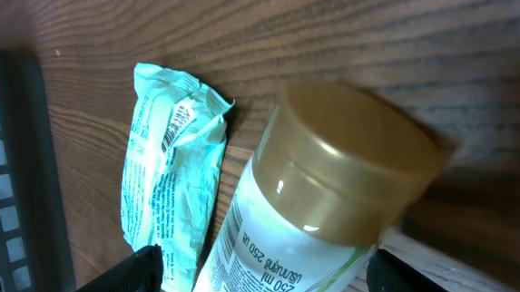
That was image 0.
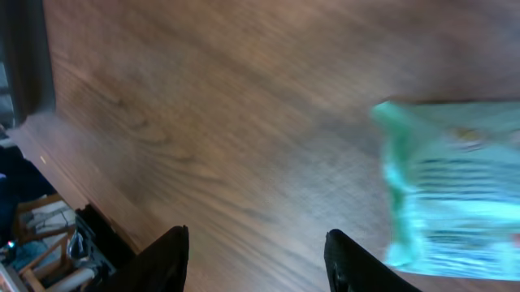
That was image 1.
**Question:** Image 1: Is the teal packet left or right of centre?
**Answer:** right

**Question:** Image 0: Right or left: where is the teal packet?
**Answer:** left

